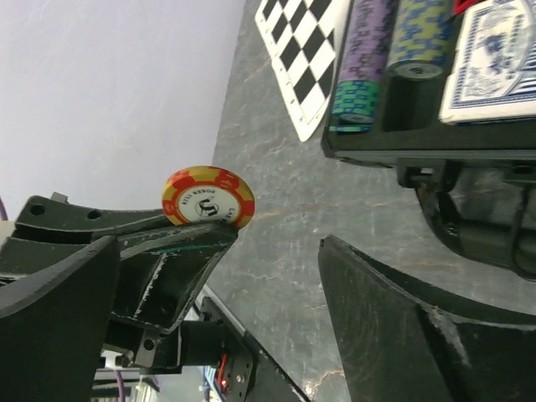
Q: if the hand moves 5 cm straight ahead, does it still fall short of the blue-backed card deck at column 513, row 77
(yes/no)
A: Yes.
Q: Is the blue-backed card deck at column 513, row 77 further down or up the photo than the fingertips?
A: Up.
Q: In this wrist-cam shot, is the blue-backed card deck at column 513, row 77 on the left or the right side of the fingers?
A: Right.
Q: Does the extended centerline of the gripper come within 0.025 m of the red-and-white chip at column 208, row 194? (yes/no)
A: Yes.
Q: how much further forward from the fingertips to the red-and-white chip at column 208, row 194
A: Approximately 1.6 cm.
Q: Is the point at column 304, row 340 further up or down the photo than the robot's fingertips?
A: Down.
